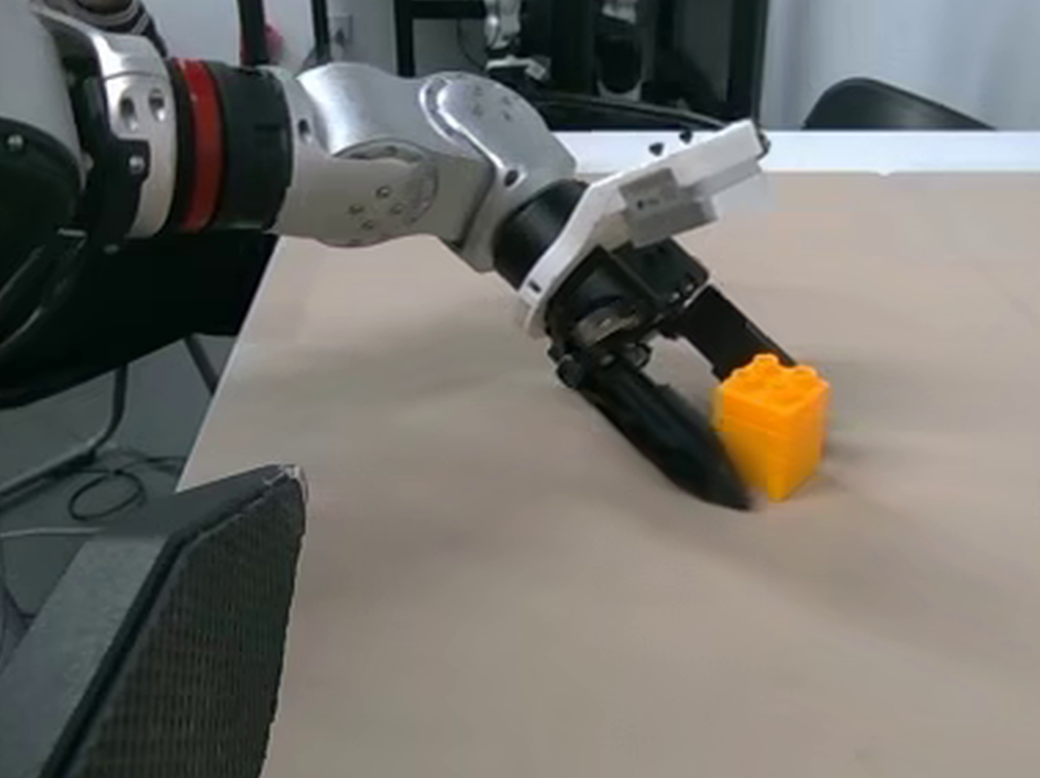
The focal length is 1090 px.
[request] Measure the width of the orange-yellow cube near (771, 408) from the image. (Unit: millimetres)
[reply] 45 mm, roughly.
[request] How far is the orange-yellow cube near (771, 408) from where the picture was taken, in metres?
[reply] Its depth is about 0.37 m.
